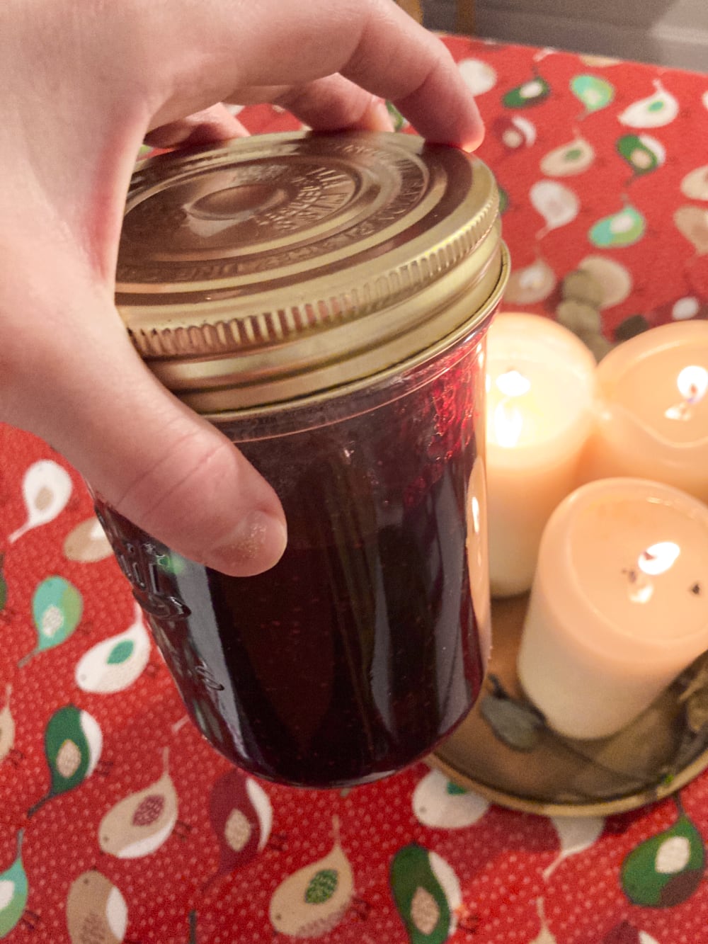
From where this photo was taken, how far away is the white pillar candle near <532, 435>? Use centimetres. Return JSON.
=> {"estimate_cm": 40.9}
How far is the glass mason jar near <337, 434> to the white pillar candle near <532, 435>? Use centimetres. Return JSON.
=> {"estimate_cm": 19.7}
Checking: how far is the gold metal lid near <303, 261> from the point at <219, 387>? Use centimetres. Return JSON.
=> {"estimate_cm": 3.2}
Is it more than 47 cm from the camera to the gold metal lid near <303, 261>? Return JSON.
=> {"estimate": false}
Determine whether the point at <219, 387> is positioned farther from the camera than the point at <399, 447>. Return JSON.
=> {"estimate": false}
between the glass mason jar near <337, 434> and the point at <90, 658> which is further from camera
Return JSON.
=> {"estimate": "point at <90, 658>"}
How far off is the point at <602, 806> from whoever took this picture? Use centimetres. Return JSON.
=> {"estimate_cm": 36.1}
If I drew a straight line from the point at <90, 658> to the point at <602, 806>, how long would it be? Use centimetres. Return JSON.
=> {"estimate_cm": 21.1}
